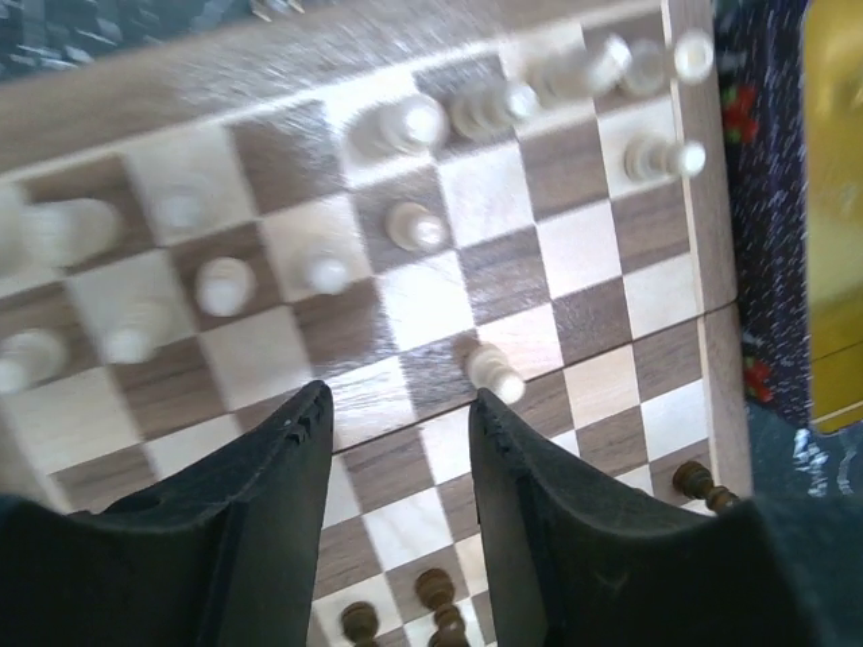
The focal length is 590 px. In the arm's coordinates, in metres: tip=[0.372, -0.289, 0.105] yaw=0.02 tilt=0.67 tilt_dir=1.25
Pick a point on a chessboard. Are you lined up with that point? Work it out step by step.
Chessboard: at (575, 266)
Spot straight below the gripper: (357, 339)
Offset right in the picture ~ 0.082 m
Offset up in the picture ~ 0.023 m
Picture right, in the arm's axes = (cos(yaw), sin(yaw)) = (cos(0.02), sin(0.02)) = (1.000, 0.020)
Picture up, in the arm's axes = (-sin(yaw), cos(yaw)) = (-0.020, 1.000)
Move = offset right * picture right + offset up * picture up = 0.082 * (1.000, 0.020) + 0.023 * (-0.020, 1.000) = (0.082, 0.025) m
Goal = tip + move = (0.372, -0.289) + (0.082, 0.025) = (0.454, -0.264) m
Distance to move = sqrt(0.082**2 + 0.025**2) = 0.086 m
Lined up (within 0.02 m)? 0.086 >= 0.02, so no
